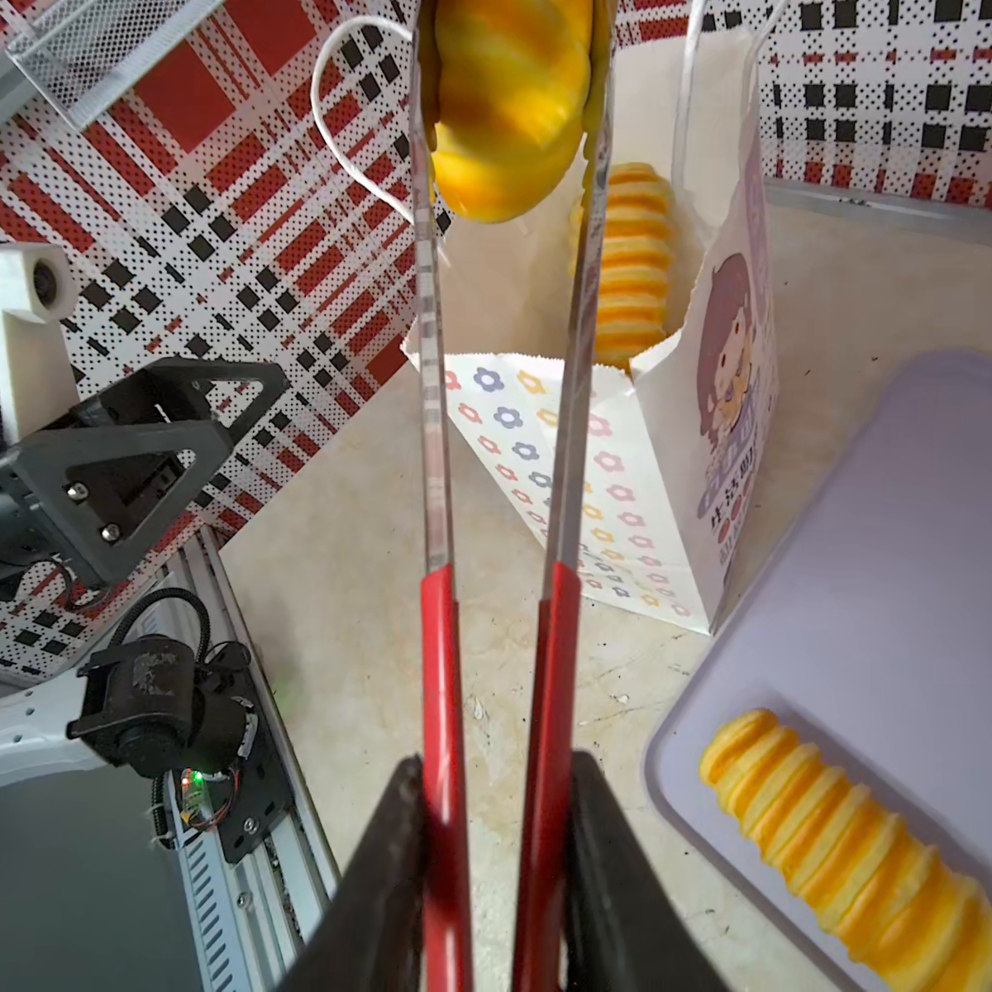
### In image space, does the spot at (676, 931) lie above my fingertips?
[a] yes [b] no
b

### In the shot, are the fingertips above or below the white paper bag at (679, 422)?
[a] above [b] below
b

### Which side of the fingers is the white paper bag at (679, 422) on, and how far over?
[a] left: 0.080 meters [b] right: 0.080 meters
b

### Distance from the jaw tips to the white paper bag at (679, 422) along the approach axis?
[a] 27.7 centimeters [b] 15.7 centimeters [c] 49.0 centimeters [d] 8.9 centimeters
b

